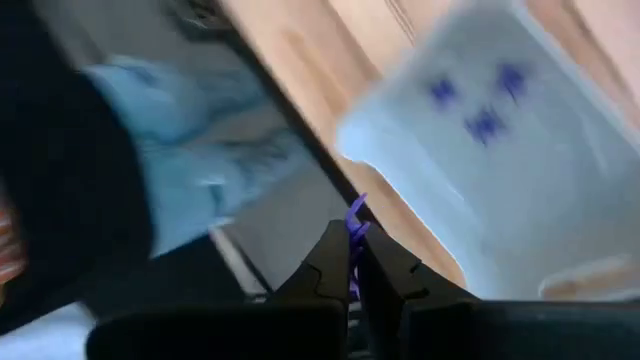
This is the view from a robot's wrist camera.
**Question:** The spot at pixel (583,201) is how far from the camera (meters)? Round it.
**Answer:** 0.26 m

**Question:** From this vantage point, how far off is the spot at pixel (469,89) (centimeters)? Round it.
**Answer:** 27 cm

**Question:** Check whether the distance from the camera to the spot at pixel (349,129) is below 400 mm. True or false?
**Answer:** true

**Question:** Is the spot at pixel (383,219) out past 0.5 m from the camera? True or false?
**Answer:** false

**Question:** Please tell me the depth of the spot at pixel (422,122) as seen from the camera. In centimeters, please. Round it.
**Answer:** 29 cm

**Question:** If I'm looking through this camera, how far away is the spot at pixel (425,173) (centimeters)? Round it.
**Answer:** 31 cm

